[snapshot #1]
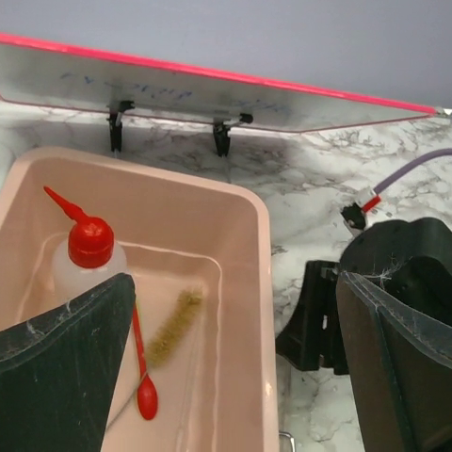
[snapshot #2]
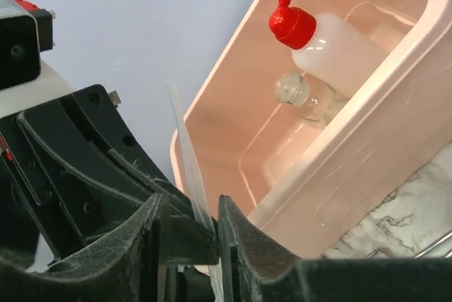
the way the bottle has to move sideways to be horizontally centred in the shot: left.
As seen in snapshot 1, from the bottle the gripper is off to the right.
